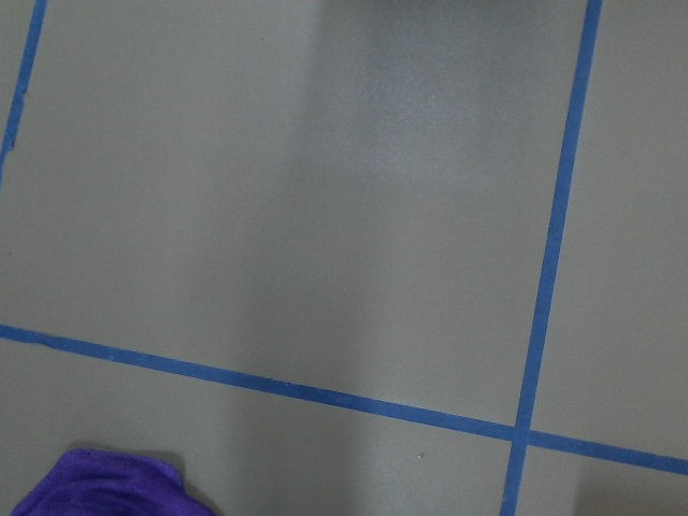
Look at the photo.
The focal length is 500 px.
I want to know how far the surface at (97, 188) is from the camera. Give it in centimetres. 36.1
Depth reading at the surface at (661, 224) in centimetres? 33.4
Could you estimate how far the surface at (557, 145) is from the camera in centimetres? 34.1
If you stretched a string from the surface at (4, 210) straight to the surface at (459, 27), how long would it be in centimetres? 35.6
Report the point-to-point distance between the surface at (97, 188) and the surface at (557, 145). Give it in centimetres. 32.8
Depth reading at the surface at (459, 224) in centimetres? 34.3
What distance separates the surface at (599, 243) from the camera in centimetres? 33.6
